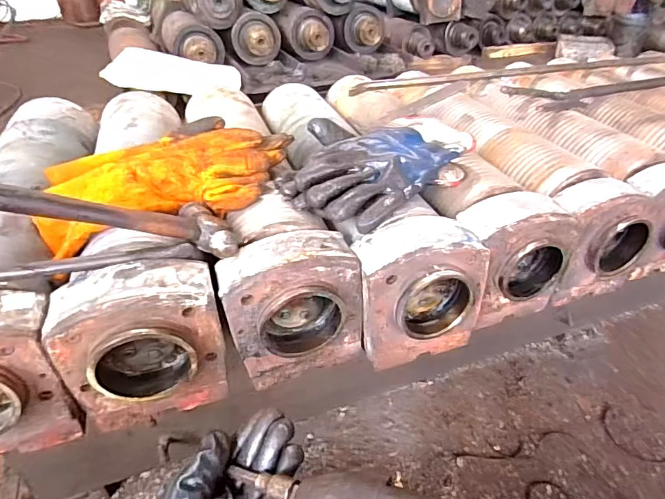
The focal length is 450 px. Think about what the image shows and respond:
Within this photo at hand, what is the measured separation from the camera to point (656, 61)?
1.237 m

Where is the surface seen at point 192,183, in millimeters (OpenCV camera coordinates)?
(-192, -92, 643)

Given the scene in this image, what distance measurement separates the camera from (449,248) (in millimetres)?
523

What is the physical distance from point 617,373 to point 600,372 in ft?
0.161

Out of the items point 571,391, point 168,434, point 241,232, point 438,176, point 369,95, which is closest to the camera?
point 241,232

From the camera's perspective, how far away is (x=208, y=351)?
1.719 ft

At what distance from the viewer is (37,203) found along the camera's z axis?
44.6 centimetres

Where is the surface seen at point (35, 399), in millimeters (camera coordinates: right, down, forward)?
(-309, 157, 499)

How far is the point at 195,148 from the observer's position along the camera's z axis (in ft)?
2.168

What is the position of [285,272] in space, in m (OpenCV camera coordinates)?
(-0.051, 0.025, 0.506)

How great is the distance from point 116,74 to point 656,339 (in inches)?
100.77

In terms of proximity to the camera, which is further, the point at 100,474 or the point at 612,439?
the point at 612,439

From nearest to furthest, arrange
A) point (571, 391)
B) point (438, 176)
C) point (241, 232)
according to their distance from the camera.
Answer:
point (241, 232), point (438, 176), point (571, 391)

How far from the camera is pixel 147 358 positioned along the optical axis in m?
0.519

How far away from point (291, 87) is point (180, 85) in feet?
5.323

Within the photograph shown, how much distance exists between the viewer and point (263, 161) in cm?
61.9

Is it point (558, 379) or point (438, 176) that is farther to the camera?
point (558, 379)

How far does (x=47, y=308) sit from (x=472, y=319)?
50.1 centimetres

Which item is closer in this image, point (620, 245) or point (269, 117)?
point (620, 245)

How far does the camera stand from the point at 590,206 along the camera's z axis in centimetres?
61.7

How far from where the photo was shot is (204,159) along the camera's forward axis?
0.661 metres

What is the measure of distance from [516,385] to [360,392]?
392mm

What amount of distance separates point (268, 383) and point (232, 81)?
2.248m
